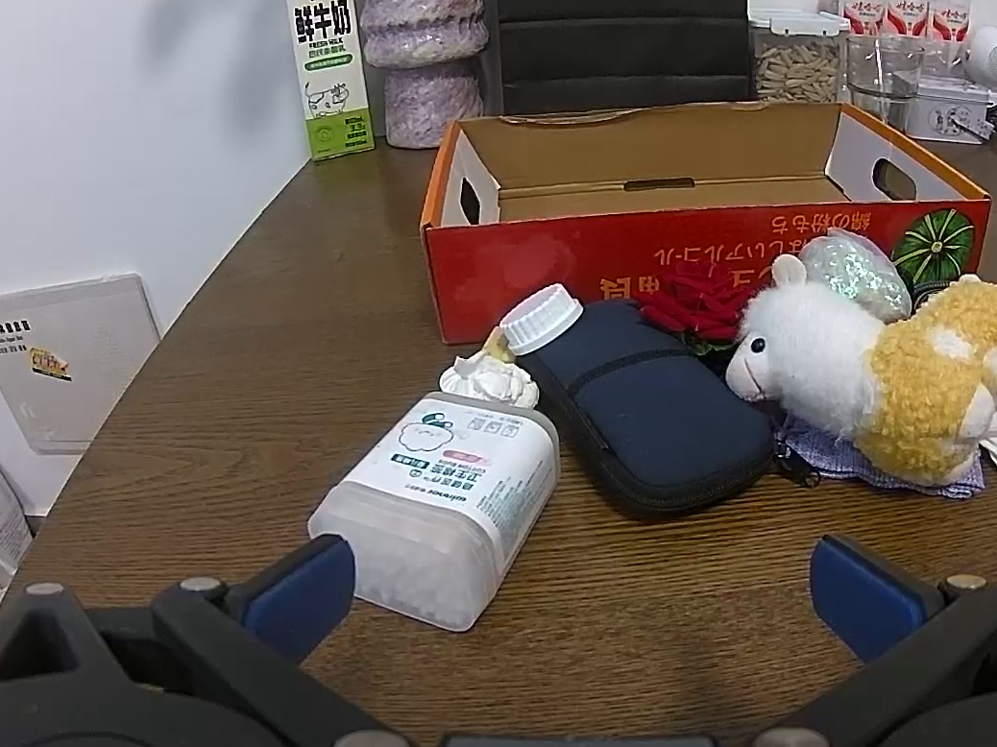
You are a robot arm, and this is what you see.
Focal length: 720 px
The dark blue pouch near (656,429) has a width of 2.7 in.
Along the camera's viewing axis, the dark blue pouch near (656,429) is 11.2 in out.
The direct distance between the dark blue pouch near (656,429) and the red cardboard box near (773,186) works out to 14.5 in.
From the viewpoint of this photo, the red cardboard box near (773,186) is 22.8 in away.
